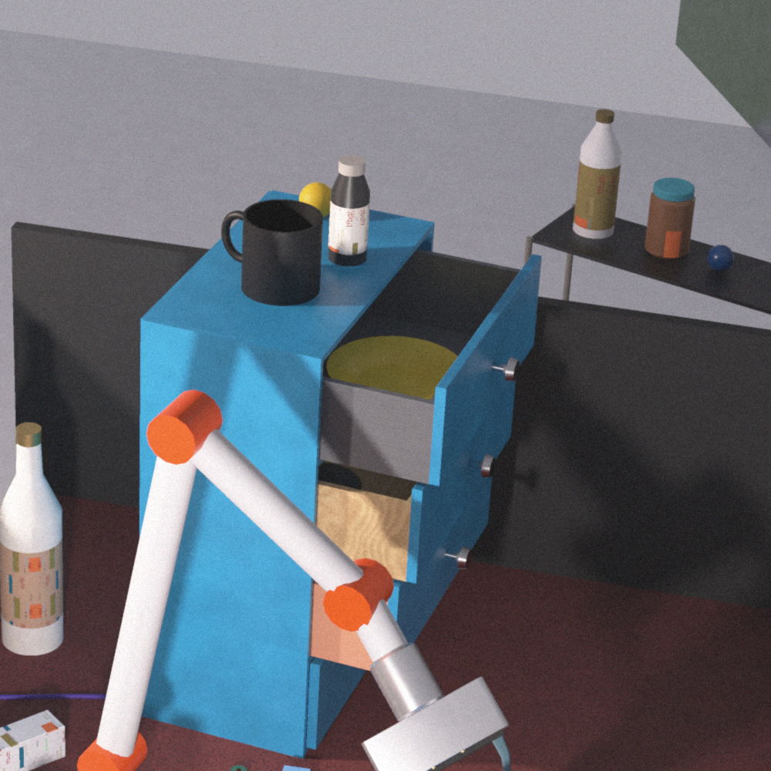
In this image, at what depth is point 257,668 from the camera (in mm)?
2849

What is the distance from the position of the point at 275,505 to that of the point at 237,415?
251 mm

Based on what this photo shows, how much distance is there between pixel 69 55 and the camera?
722.7cm

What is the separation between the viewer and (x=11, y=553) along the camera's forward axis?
2972mm

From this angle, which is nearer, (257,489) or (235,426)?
(257,489)

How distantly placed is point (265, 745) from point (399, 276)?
1.909 feet

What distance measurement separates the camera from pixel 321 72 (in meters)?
7.210

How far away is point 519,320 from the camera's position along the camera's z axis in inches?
112.69

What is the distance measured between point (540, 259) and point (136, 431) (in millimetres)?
683

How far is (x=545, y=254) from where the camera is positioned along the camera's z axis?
20.400 ft

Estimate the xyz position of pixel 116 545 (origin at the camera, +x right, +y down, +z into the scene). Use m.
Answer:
(-0.357, 0.212, 3.266)

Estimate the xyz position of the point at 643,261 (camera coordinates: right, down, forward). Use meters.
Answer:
(0.419, -0.201, 4.007)

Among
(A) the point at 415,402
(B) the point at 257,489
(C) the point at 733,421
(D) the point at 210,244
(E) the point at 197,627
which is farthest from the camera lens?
(D) the point at 210,244

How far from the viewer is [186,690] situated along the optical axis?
2.900 m

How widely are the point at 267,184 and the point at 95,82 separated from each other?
0.833 meters

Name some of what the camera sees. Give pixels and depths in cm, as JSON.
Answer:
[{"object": "plate", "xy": [392, 364], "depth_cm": 289.0}, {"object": "ball", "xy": [317, 196], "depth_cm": 291.1}]

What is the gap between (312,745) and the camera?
9.470 ft
